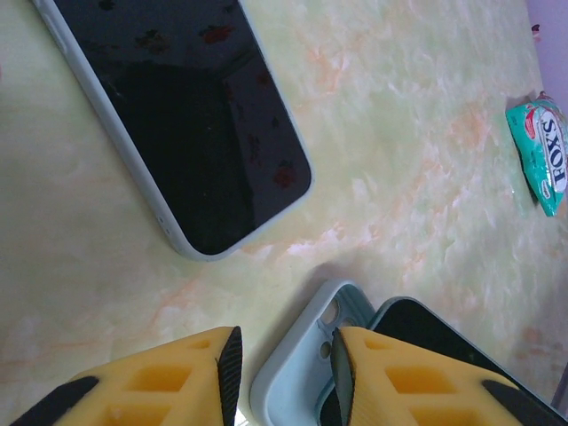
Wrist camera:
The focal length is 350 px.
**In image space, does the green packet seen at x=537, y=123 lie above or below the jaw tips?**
Above.

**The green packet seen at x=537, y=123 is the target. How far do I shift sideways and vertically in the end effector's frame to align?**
Right 28.2 cm and down 3.1 cm.

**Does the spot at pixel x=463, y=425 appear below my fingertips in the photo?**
Yes.

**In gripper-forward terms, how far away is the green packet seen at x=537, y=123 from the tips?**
33.1 cm.

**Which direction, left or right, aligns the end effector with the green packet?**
Right.

